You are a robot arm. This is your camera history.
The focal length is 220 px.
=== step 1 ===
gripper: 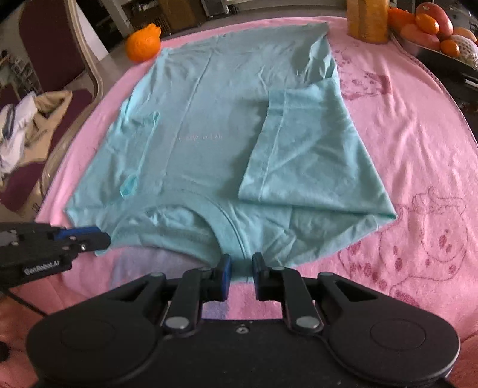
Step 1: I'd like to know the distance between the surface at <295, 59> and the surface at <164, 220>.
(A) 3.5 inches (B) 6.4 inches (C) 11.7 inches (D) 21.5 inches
C
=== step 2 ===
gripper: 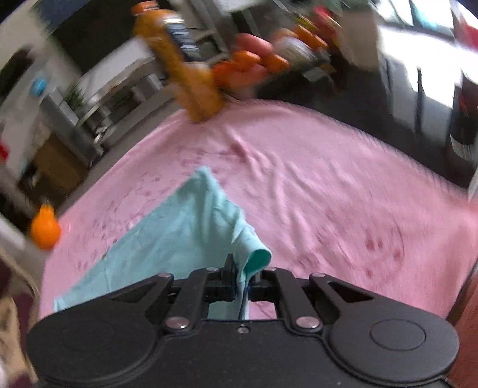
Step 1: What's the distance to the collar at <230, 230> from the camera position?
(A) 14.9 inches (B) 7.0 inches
B
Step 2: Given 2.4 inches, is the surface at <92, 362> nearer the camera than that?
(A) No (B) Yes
B
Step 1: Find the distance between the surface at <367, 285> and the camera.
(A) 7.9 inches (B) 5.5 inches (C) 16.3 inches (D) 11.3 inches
B
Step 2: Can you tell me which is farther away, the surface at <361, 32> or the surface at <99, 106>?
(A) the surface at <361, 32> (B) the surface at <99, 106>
B
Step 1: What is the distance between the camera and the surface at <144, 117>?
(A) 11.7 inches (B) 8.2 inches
A
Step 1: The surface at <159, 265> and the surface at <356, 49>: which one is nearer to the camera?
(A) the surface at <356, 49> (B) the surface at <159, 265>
B
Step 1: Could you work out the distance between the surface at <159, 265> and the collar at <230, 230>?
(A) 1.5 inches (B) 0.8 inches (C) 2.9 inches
C
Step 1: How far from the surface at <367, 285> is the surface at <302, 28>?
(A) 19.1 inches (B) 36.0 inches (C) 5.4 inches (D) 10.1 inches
A
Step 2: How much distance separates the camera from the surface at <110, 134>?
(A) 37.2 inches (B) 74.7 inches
B
